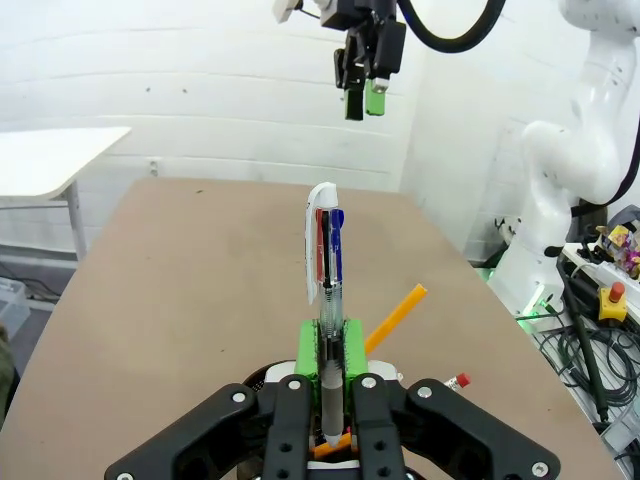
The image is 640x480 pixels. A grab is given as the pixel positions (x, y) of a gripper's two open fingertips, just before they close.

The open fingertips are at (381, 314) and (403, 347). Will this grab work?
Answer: Yes

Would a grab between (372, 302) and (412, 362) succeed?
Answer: Yes

